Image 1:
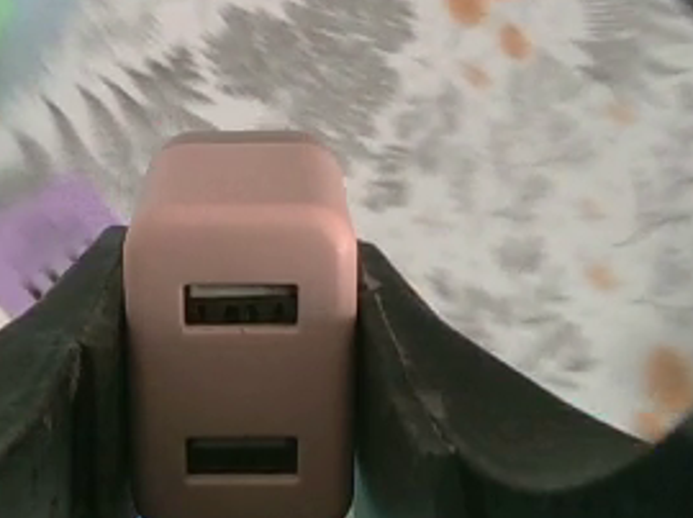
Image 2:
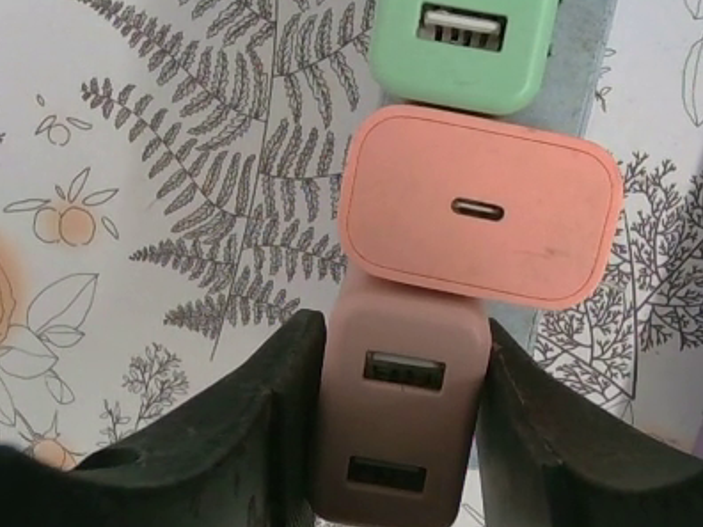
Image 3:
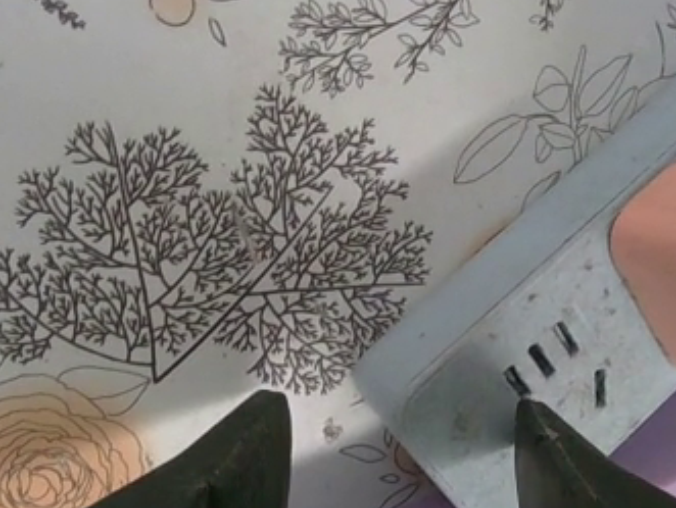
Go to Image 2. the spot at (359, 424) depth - 11.3 cm
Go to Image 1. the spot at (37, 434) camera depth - 7.9 cm
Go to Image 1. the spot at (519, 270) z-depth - 55.7 cm
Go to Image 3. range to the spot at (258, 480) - 11.5 cm
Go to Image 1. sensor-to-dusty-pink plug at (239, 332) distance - 11.2 cm
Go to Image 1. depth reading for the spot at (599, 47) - 65.1 cm
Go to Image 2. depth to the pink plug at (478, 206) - 10.8 cm
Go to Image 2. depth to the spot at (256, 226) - 18.4 cm
